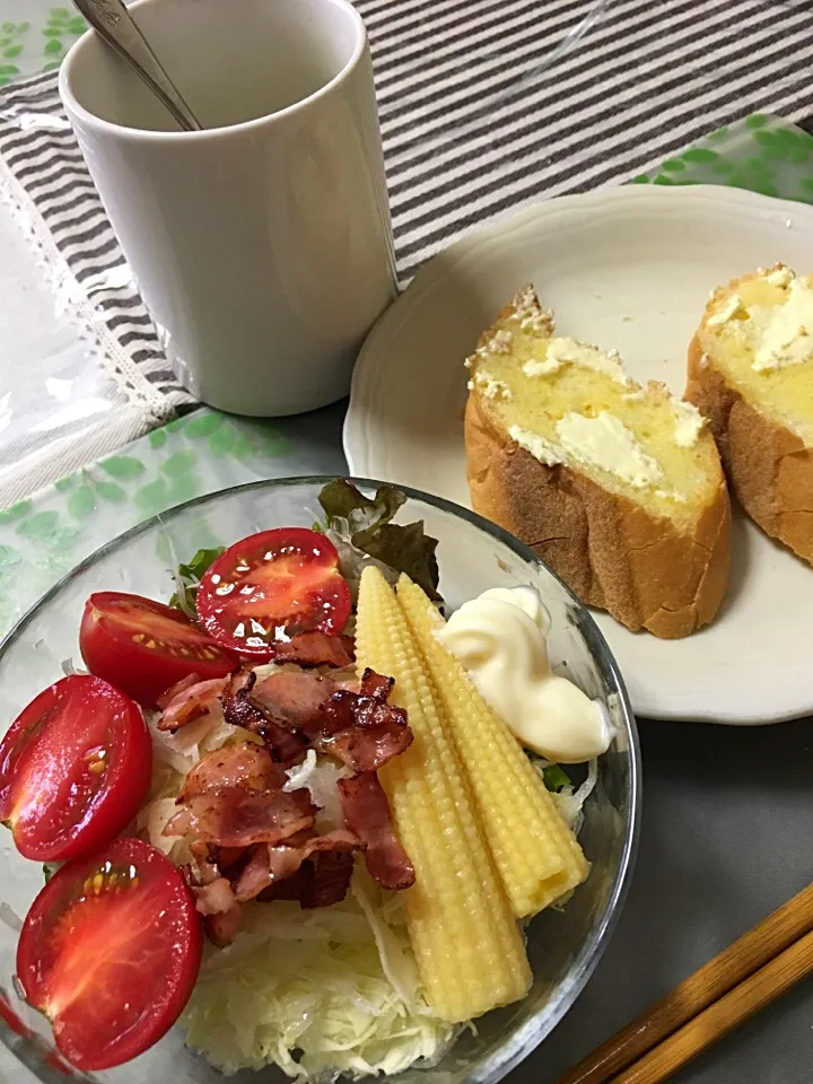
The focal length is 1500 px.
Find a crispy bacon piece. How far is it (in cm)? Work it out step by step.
Position in the image: (243, 816)
Endpoints: (169, 821), (316, 811)
Span in pixels = √((316 − 169)² + (821 − 811)²) = 147 px
Physical span ≈ 2.9 cm
Depth = focal length × physical span ÷ span in pixels = 1500 × 2.9 ÷ 147 = 29.6 cm
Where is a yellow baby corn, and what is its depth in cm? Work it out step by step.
Position in the image: (440, 832)
Endpoints: (373, 568), (484, 1012)
Span in pixels = √((484 − 373)² + (1012 − 568)²) = 458 px
Physical span ≈ 8.9 cm
Depth = focal length × physical span ÷ span in pixels = 1500 × 8.9 ÷ 458 = 29.1 cm
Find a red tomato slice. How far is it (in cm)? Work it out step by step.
Position in the image: (112, 952)
Endpoints: (85, 1069), (134, 839)
Span in pixels = √((134 − 85)² + (1069 − 839)²) = 235 px
Physical span ≈ 4.5 cm
Depth = focal length × physical span ÷ span in pixels = 1500 × 4.5 ÷ 235 = 28.7 cm
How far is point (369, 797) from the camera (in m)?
0.29
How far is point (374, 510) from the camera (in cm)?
35.1
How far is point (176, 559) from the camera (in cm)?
37.1
